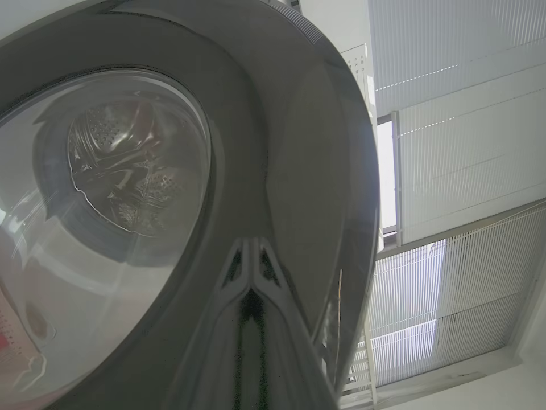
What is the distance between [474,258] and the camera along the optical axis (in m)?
1.966

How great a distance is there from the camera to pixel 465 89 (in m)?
1.444

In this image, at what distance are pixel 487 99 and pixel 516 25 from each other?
1.111 ft

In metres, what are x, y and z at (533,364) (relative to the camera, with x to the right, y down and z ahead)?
(2.124, 1.289, 2.205)

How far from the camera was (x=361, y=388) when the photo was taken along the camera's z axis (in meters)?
2.369

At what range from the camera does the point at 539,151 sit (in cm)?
165.8

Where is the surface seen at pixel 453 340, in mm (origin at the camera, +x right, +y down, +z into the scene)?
(1520, 1141, 2330)

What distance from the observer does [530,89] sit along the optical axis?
1.487 metres

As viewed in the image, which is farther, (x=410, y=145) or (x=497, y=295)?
(x=497, y=295)

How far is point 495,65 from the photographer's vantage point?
140.9cm

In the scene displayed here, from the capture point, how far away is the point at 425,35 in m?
1.304

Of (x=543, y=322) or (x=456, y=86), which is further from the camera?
(x=543, y=322)

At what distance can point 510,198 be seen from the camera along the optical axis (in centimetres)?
178.1

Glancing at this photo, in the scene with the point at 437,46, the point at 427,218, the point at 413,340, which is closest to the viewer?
the point at 437,46

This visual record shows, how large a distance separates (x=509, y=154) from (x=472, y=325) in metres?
1.456

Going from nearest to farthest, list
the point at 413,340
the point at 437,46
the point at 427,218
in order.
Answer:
the point at 437,46 → the point at 427,218 → the point at 413,340

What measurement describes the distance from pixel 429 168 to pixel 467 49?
0.595 meters

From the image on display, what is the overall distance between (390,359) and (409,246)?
3.805 ft

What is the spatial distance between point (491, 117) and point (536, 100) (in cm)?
25.6

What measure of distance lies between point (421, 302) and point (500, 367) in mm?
1067

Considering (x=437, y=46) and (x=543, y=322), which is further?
(x=543, y=322)

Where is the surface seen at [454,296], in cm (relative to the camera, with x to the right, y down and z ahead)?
(136.8, 69.4, 210.8)

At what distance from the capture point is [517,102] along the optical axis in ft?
4.960
